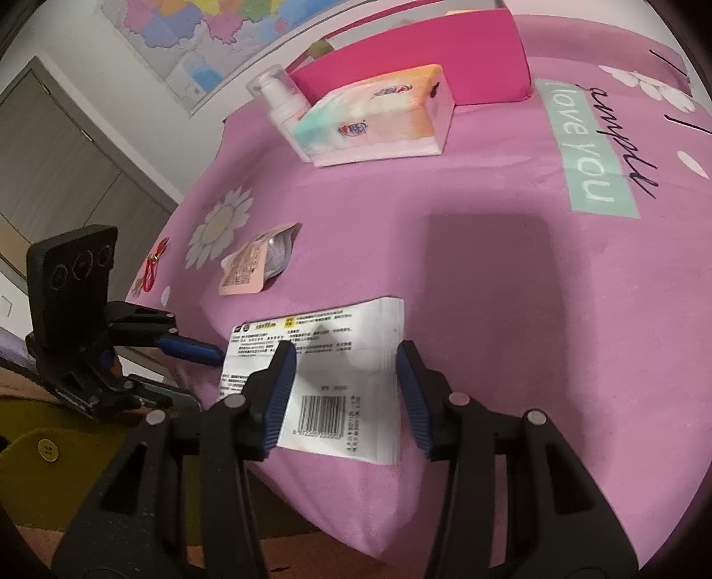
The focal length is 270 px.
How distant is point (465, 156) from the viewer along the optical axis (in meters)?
0.171

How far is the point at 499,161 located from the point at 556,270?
9.1cm

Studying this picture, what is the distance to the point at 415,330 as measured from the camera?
0.130m

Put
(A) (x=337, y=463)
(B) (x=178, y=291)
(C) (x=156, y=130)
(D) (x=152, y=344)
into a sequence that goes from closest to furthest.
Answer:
(A) (x=337, y=463), (D) (x=152, y=344), (B) (x=178, y=291), (C) (x=156, y=130)

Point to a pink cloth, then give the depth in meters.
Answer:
[511,276], 0.116 meters

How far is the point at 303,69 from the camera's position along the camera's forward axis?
0.760ft

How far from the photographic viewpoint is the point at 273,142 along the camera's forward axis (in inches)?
15.66

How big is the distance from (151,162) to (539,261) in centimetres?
168.1

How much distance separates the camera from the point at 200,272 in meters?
0.286

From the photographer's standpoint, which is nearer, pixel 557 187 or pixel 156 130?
pixel 557 187

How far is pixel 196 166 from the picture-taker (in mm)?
1005

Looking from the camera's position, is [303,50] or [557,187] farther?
[303,50]

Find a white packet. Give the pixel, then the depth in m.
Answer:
[337, 356], 0.131 m

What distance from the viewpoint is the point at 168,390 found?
130 millimetres

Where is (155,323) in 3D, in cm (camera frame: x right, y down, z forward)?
(-15.3, 3.5, 18.1)

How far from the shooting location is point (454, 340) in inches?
4.60

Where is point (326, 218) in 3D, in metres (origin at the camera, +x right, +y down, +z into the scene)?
(-0.015, -0.048, 0.211)

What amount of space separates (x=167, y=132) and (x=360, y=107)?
1.089 meters

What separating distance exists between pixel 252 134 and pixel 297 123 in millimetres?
378

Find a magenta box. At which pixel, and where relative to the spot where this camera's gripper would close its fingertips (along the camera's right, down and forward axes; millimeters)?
[426, 58], offset (72, -233, 48)
